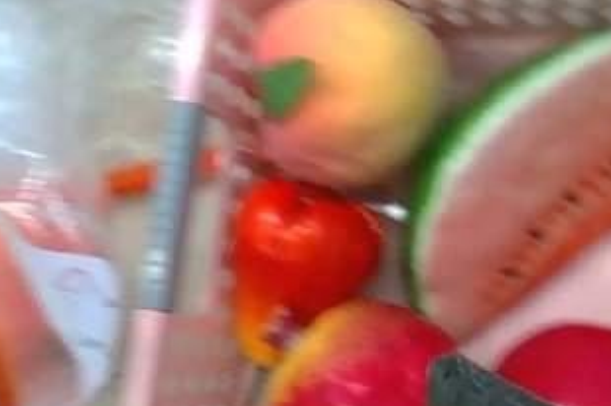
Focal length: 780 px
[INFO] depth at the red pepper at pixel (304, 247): 29 cm
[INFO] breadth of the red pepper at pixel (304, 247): 5 cm
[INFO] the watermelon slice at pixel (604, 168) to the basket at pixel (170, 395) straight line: 18 cm
